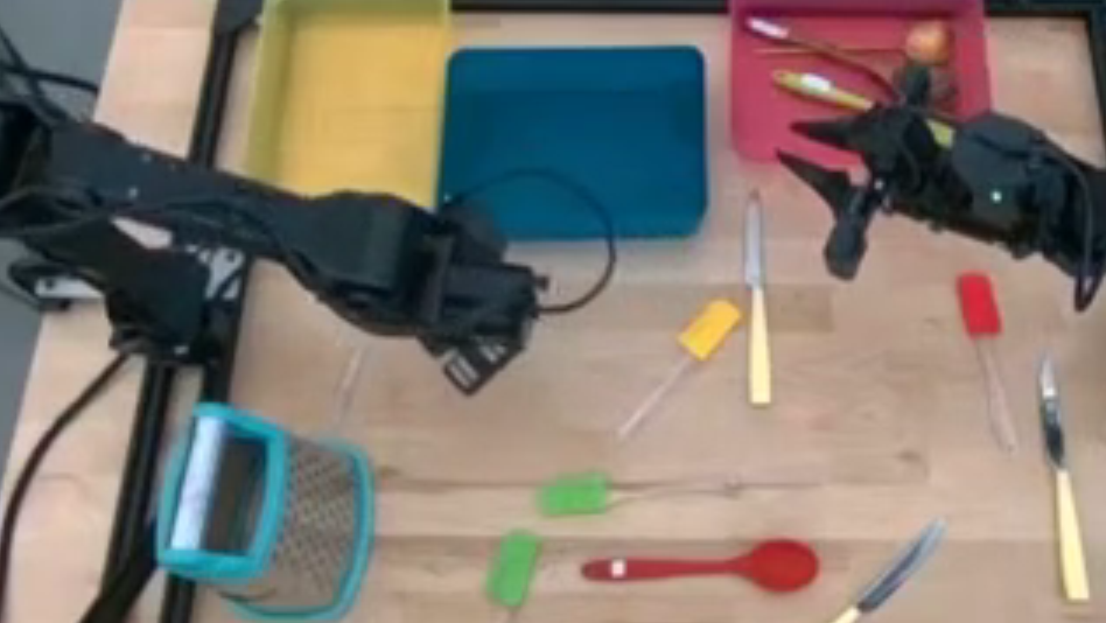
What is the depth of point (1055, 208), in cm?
82.6
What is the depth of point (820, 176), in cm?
90.4
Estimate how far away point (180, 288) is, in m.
0.896
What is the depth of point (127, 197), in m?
0.669
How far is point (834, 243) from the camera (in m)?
0.857
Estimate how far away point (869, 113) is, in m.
0.906
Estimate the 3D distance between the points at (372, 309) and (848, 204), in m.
0.379
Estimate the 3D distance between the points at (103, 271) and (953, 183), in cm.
64.2
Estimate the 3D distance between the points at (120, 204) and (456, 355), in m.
0.304
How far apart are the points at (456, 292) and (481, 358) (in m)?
0.131
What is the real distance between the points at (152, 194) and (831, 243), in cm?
47.6
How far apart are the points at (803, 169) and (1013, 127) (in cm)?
18.2
